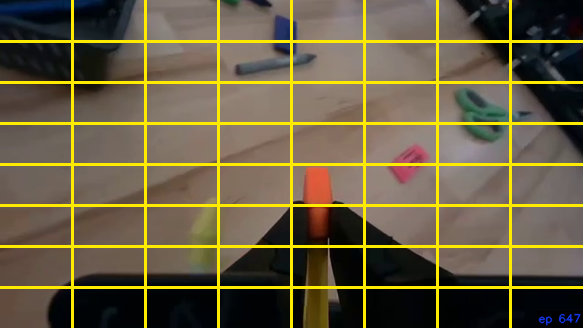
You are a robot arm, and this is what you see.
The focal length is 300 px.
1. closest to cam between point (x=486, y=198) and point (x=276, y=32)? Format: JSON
{"result": "point (x=276, y=32)"}
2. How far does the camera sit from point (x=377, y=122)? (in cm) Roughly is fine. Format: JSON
{"result_cm": 29}
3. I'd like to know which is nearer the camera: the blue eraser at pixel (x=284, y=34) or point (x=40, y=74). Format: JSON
{"result": "point (x=40, y=74)"}
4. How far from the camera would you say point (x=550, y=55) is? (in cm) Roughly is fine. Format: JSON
{"result_cm": 58}
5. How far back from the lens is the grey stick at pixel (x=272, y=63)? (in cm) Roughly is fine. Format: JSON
{"result_cm": 26}
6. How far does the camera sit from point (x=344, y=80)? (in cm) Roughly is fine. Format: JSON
{"result_cm": 30}
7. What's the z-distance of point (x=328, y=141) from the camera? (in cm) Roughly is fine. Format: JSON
{"result_cm": 25}
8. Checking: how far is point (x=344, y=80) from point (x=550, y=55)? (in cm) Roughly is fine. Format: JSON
{"result_cm": 55}
